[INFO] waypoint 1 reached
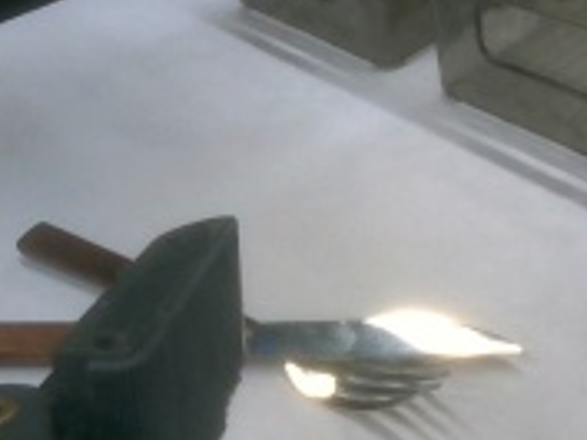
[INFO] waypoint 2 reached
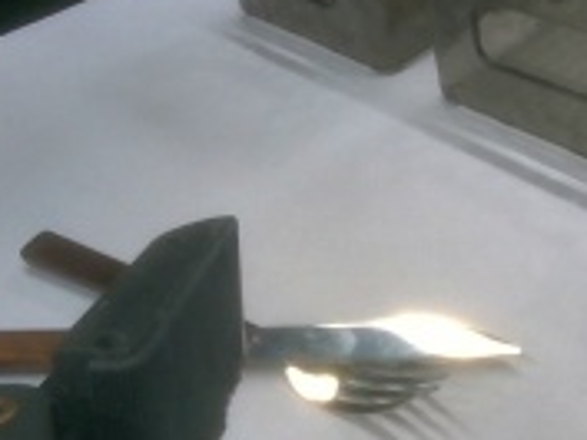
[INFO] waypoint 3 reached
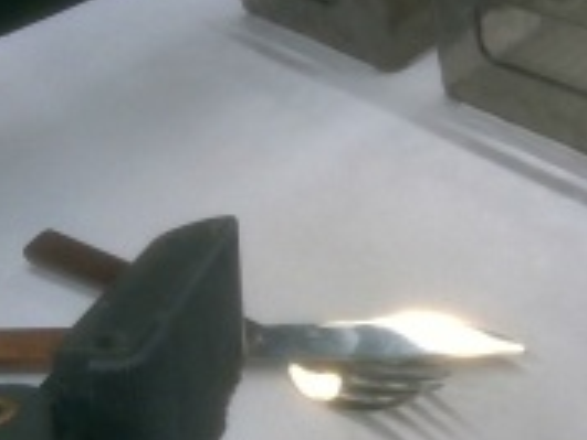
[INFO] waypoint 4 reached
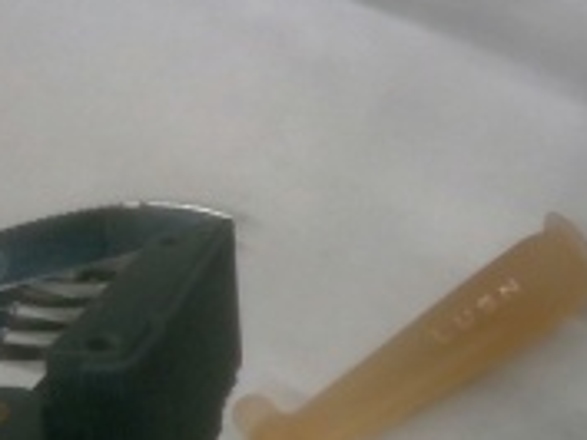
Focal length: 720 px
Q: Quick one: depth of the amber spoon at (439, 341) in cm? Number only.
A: 14.1
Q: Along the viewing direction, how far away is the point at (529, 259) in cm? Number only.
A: 15.0
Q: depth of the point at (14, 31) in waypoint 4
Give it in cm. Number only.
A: 21.9
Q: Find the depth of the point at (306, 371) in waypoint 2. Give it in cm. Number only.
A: 24.1
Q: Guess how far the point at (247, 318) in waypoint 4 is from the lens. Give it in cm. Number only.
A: 16.6
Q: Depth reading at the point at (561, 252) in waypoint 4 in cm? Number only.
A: 15.1
